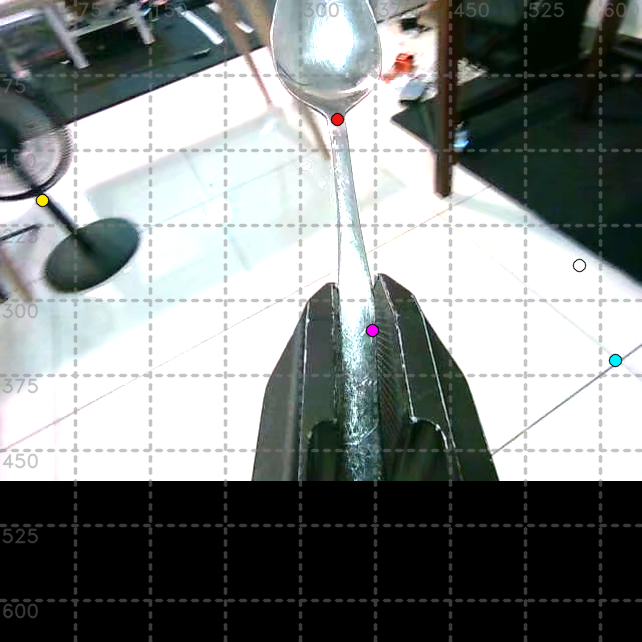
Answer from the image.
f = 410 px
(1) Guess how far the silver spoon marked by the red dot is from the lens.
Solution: It's roughly 13.6 cm from the lens.
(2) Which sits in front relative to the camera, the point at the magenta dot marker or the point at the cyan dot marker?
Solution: The point at the magenta dot marker is closer.
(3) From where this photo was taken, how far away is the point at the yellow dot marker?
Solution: I'd estimate 108.5 cm.
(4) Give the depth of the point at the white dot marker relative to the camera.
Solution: About 93.6 cm from the camera.
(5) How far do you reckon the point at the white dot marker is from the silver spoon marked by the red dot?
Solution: That's roughly 99.6 cm.
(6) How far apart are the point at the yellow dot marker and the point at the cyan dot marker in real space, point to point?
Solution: approx 140.0 cm
